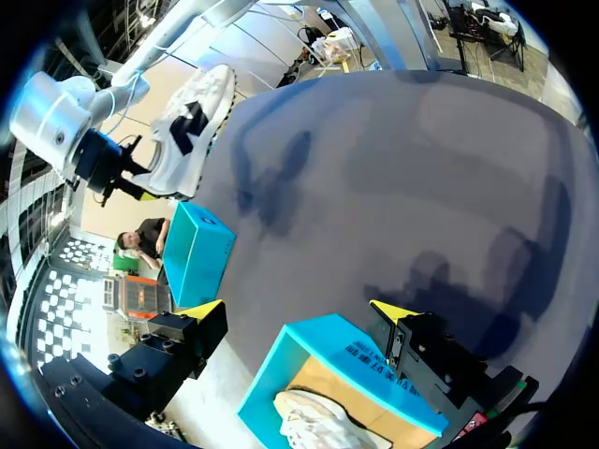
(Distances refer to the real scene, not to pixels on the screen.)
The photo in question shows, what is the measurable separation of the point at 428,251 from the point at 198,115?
1.471 ft

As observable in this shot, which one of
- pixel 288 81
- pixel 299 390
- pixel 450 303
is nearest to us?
pixel 450 303

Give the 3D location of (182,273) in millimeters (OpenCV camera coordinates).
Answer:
(-505, 194, 743)

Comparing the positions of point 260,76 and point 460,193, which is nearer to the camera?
point 460,193

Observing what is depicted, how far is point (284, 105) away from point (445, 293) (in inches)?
30.15

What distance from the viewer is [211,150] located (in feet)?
3.412

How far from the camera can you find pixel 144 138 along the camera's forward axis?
155.9cm

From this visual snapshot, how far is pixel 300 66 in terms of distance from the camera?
212.0cm

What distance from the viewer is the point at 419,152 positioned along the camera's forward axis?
1.026ft

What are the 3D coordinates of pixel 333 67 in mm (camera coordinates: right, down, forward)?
(409, -1844, 1677)

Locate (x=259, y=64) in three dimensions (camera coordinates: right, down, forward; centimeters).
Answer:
(-47.6, -206.4, 179.9)

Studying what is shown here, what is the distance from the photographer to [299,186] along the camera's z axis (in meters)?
0.498

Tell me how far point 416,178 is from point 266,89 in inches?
98.21

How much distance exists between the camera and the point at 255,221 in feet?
1.914

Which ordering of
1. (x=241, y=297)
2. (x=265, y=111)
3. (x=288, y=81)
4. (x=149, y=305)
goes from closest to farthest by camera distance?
1. (x=241, y=297)
2. (x=265, y=111)
3. (x=288, y=81)
4. (x=149, y=305)

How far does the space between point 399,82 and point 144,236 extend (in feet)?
7.618

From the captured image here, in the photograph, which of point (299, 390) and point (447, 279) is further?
point (299, 390)

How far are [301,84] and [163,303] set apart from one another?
4.079m

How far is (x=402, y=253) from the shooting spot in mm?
305

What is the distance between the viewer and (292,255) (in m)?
0.462

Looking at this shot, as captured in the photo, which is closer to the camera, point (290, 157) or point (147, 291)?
point (290, 157)

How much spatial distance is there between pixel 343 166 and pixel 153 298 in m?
4.014

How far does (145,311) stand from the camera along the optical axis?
101.40 inches
